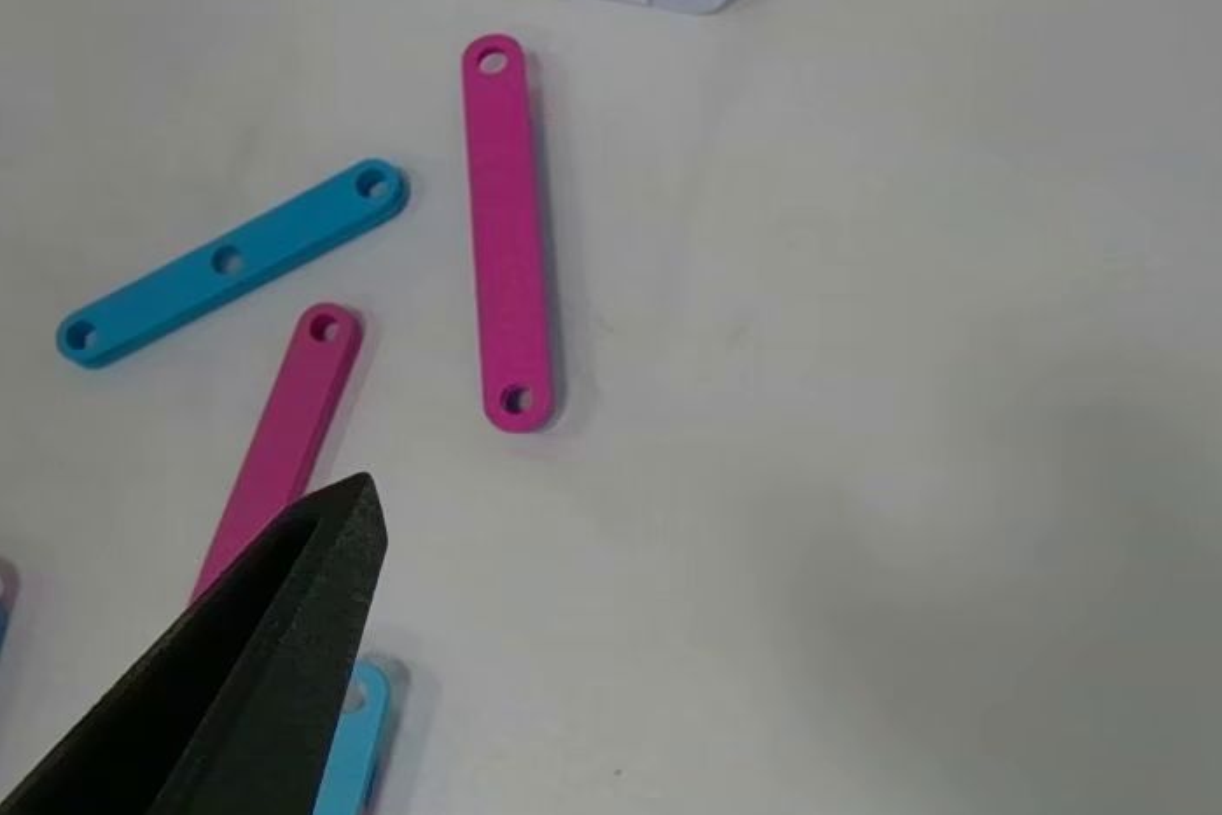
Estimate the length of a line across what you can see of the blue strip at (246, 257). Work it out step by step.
Real size: about 11.9 cm
Edges: (63, 354), (402, 176)
Apparent size = sqrt((402 - 63)^2 + (354 - 176)^2) = 383 px
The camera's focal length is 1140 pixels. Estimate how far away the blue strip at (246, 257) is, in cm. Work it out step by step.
Depth = focal length * real size / apparent size = 1140 * 11.9 / 383 = 35.4 cm
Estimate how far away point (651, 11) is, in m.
0.365
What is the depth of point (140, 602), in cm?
33.5
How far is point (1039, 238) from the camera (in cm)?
33.5
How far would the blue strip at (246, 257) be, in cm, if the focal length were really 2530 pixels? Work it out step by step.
Depth = focal length * real size / apparent size = 2530 * 11.9 / 383 = 78.6 cm
